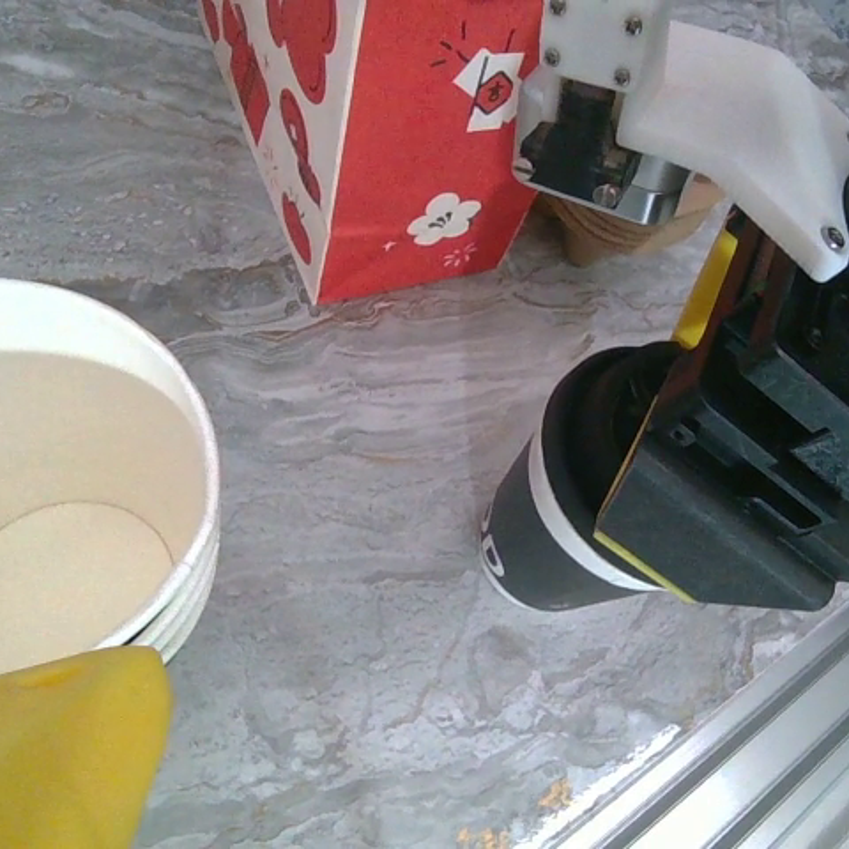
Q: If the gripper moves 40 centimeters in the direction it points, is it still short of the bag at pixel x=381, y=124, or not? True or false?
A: false
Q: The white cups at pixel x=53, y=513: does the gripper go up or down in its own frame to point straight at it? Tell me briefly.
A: Shift down.
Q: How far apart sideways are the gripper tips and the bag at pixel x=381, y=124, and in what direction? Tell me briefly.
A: Maybe 5.0 centimeters left.
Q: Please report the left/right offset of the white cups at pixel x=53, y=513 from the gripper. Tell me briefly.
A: Probably 14.9 centimeters left.
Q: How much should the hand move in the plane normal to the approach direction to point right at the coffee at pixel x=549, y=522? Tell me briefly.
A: Shift 1.2 centimeters right and 5.8 centimeters down.
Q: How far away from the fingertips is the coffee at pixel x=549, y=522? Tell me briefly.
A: 14.1 centimeters in a straight line.
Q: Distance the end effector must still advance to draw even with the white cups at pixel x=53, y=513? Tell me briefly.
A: About 11.8 centimeters.
